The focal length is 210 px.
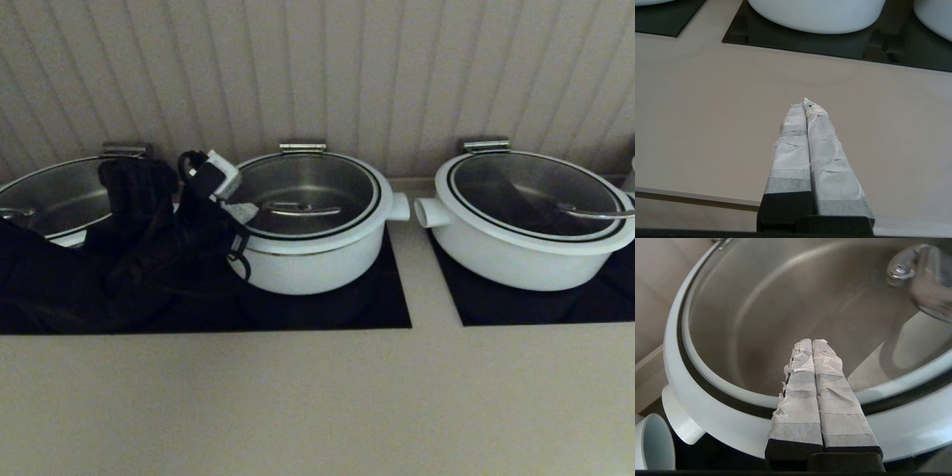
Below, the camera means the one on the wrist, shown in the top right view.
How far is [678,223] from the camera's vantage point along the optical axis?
207 mm

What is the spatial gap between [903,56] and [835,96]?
6.81 inches

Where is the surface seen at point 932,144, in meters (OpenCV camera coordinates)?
(0.182, 0.034, 0.280)

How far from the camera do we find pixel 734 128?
0.27 meters

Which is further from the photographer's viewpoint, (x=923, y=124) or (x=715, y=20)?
(x=715, y=20)

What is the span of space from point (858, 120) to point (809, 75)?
0.349 ft

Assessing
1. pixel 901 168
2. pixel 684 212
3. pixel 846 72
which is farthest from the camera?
pixel 846 72

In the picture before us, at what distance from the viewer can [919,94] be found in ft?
1.09

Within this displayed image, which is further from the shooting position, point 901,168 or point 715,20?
point 715,20

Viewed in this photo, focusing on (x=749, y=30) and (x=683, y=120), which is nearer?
(x=683, y=120)

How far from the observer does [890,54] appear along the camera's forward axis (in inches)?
15.19

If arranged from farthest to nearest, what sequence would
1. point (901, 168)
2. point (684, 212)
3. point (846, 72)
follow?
1. point (846, 72)
2. point (901, 168)
3. point (684, 212)

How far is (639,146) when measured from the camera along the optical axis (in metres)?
0.25

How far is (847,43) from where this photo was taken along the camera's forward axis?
0.40 meters

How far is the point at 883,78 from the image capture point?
35.1cm

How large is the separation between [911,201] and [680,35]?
44.0cm

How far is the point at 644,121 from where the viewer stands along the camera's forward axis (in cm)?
26.7

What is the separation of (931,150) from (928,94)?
0.10 metres

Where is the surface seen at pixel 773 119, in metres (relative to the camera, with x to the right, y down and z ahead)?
(-0.028, 0.001, 0.284)

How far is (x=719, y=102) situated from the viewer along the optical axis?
295 millimetres

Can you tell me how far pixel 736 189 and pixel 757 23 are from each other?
1.059 ft

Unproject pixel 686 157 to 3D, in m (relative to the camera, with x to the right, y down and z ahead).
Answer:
(-0.124, 0.044, 0.243)

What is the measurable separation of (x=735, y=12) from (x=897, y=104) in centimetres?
36.0
